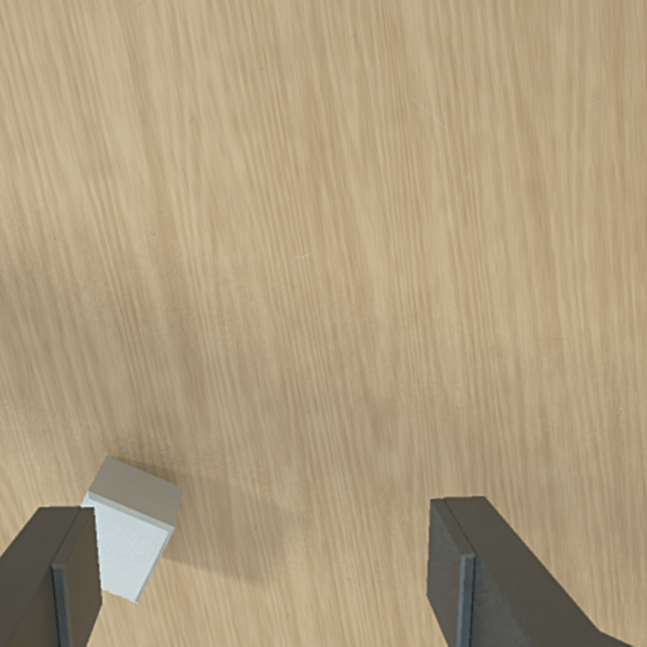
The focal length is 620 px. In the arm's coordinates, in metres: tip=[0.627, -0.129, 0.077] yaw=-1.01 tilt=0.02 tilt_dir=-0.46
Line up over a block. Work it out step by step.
Block: pixel (131, 525)
Going straight down, the gripper lands at: (256, 403)
Error right in the image ≈ -0.038 m
Error up in the image ≈ -0.027 m
Image right, in the arm's axes = (cos(yaw), sin(yaw)) = (cos(-1.01), sin(-1.01)) = (0.532, -0.847)
Image up, in the arm's axes = (-sin(yaw), cos(yaw)) = (0.847, 0.532)
Move = error right × image right + error up × image up = -0.038 × (0.532, -0.847) + (-0.027) × (0.847, 0.532) = (-0.043, 0.018) m
Goal = tip + move = (0.627, -0.129) + (-0.043, 0.018) = (0.584, -0.111) m
Distance to move = √((-0.043)² + 0.018²) = 0.047 m
Already lined up (within 0.02 m)? 0.047 ≥ 0.02, so no
